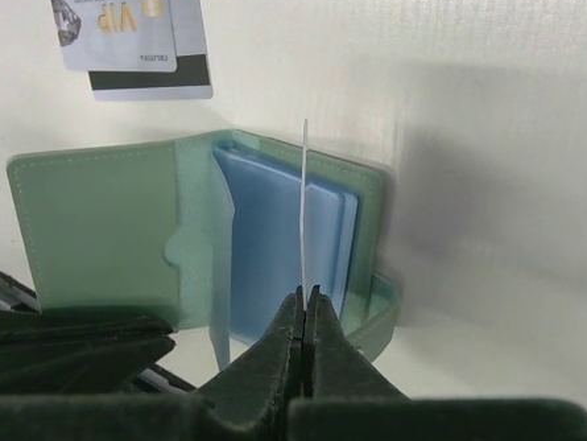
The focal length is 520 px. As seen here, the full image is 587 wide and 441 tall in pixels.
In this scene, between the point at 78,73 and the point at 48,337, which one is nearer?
the point at 48,337

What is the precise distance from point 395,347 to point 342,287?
0.124 ft

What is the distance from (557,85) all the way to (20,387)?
0.22 m

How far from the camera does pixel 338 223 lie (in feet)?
0.61

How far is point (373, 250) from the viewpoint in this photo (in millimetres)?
196

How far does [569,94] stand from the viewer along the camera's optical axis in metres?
0.14

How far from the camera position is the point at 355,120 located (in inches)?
7.39

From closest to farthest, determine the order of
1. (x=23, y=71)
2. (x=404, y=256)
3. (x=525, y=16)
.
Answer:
(x=525, y=16)
(x=404, y=256)
(x=23, y=71)

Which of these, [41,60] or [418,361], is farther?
[41,60]

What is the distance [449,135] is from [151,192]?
0.12m

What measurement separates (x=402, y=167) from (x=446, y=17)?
0.166 feet

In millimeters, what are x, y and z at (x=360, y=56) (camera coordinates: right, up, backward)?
(23, 56, -179)

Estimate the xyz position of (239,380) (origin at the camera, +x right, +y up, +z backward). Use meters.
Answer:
(-0.009, -0.027, -0.086)

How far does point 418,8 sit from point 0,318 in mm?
197

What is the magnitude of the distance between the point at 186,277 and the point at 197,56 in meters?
0.10

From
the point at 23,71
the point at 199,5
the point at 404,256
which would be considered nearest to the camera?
the point at 404,256

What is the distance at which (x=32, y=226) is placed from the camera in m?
0.20

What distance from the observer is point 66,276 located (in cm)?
21.7

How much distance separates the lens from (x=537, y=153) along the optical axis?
153 millimetres

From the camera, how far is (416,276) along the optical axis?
0.19 m

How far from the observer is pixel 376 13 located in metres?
0.17

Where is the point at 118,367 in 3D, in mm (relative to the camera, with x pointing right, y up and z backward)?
(-78, -65, -233)

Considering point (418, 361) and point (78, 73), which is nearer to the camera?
point (418, 361)
